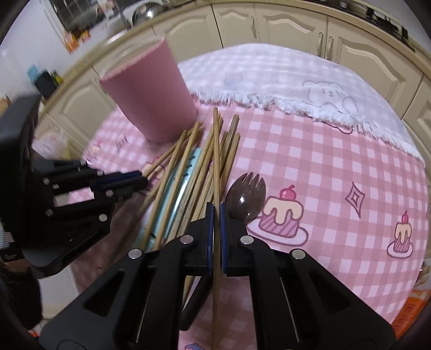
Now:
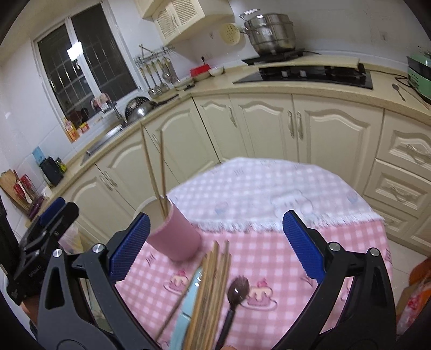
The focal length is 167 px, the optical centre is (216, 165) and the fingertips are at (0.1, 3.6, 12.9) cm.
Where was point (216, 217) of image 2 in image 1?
[225, 88]
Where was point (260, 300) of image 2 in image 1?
[282, 223]
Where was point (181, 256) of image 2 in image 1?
[162, 132]
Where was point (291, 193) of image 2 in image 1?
[329, 84]
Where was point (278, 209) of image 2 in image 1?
[314, 94]
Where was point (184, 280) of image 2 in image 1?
[160, 171]
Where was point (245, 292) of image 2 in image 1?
[258, 205]
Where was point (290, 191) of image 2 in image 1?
[328, 81]
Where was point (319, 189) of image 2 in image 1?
[363, 94]
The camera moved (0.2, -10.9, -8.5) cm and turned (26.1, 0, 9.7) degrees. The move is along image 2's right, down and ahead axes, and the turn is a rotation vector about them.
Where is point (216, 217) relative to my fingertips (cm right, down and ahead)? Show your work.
Same point in image 1: (225, 88)
Lens distortion: too large to triangulate
Depth ≈ 33.0 cm
Right of the camera ≈ -0.1 cm
Down from the camera ≈ 10.5 cm
Offset = (right, down, depth) − fingertips = (-0.1, 10.5, 33.0) − (0.1, 3.6, 12.9) = (-0.2, 6.9, 20.1) cm
Is that point where the fingertips would close? no
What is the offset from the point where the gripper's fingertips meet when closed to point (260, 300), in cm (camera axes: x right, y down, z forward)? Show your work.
Same point in image 1: (282, 223)
Lens distortion: too large to triangulate
Depth ≈ 17.9 cm
Right of the camera ≈ 6.4 cm
Down from the camera ≈ 19.7 cm
Offset = (right, down, depth) − fingertips = (6.4, 19.7, 17.9) − (0.1, 3.6, 12.9) = (6.3, 16.1, 5.0) cm
Is that point where the fingertips would close? no
